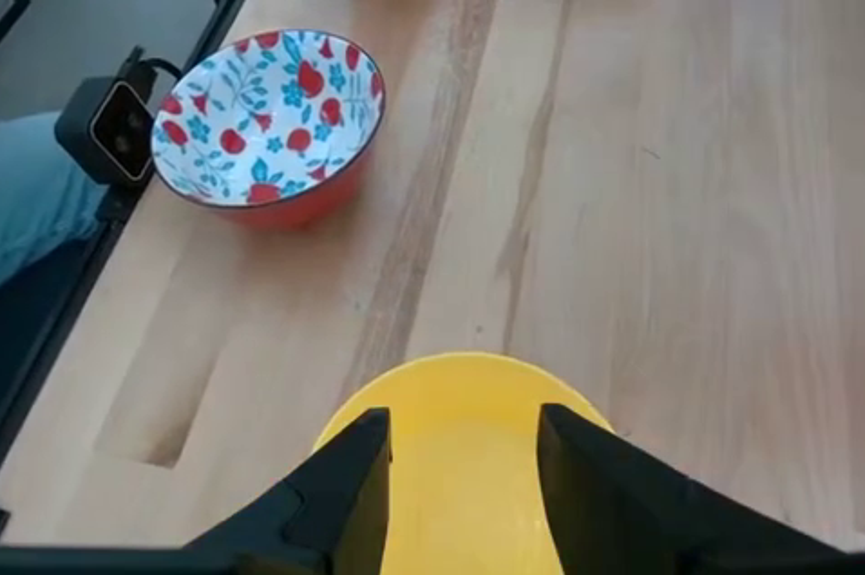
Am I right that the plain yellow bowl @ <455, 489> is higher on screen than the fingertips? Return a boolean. false
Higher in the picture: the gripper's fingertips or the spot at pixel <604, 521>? the gripper's fingertips
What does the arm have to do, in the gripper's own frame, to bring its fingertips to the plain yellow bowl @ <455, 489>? right: 0.4 in / down: 3.6 in / forward: 4.2 in
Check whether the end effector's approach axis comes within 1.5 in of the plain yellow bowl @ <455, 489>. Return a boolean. false
